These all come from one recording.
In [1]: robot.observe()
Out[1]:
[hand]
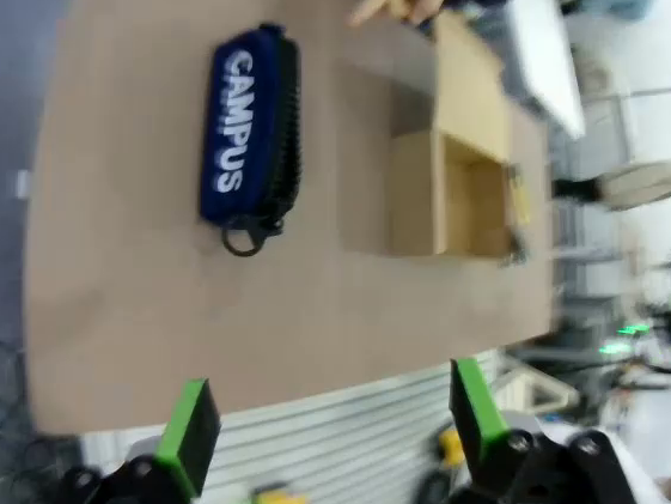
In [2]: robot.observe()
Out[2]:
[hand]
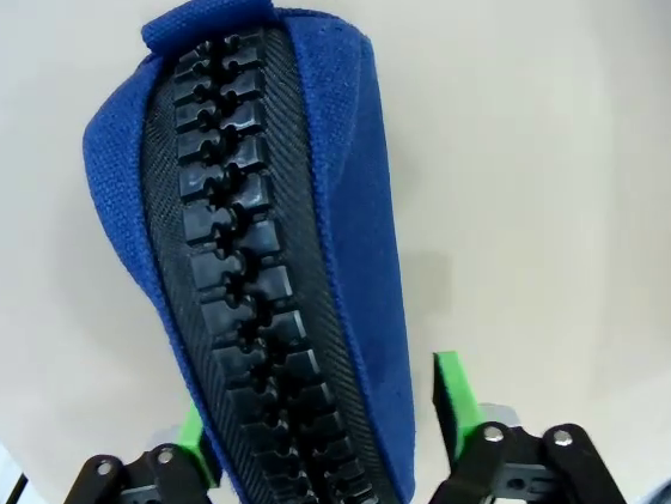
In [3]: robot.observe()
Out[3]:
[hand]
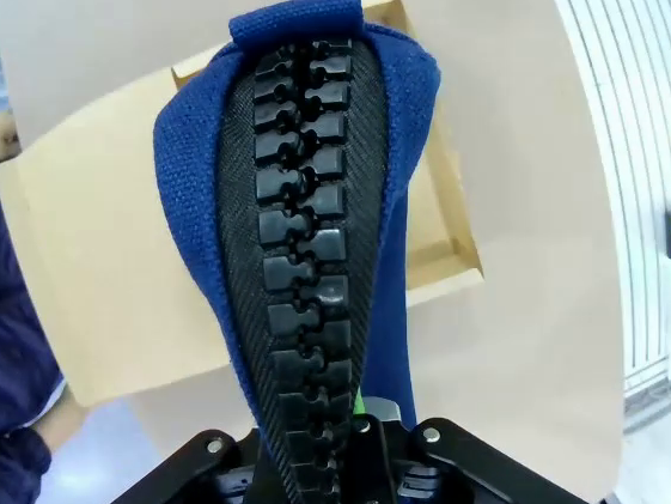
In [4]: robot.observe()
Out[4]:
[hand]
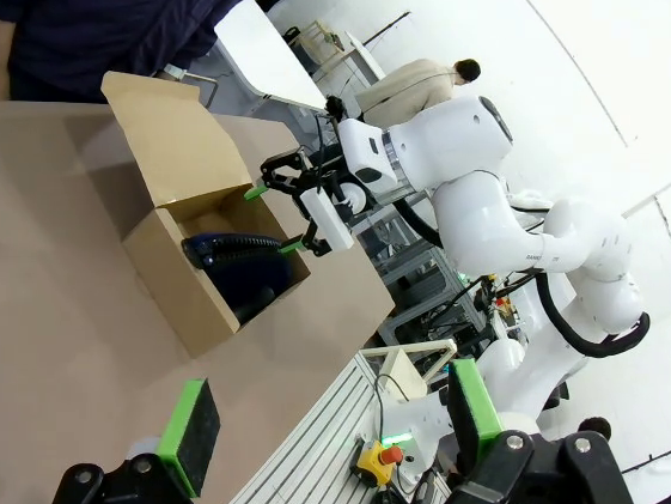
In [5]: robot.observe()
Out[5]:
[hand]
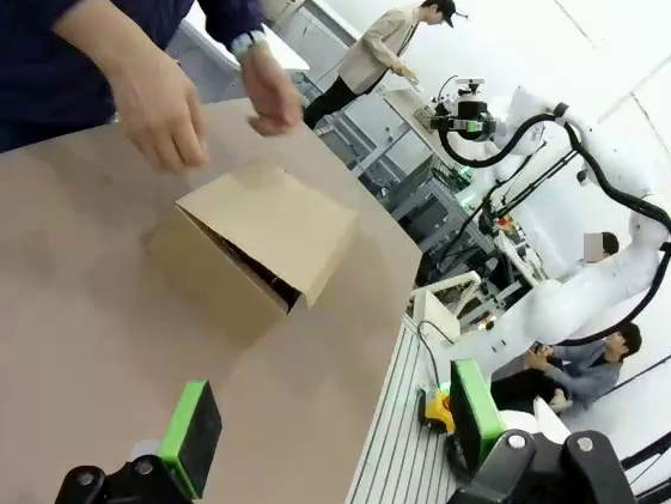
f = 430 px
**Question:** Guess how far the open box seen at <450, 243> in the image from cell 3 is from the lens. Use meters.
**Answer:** 0.41 metres

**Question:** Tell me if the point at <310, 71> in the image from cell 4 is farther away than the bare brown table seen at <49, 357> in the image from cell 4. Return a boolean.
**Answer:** true

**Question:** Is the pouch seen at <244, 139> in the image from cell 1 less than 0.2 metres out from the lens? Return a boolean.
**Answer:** false

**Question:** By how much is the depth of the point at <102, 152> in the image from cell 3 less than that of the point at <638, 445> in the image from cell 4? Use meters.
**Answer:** 2.05 metres

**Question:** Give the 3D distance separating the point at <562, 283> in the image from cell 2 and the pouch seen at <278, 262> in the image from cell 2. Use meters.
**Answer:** 0.18 metres

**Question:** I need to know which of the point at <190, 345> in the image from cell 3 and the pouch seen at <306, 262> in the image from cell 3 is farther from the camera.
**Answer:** the point at <190, 345> in the image from cell 3

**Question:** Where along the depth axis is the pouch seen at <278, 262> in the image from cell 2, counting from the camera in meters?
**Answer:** 0.08 metres

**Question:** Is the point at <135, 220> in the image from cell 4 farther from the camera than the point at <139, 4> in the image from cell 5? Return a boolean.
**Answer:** true

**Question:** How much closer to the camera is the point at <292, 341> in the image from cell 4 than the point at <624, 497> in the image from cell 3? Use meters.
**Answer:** 0.56 metres

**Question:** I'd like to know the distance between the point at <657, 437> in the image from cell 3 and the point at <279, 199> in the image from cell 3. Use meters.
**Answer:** 2.15 metres

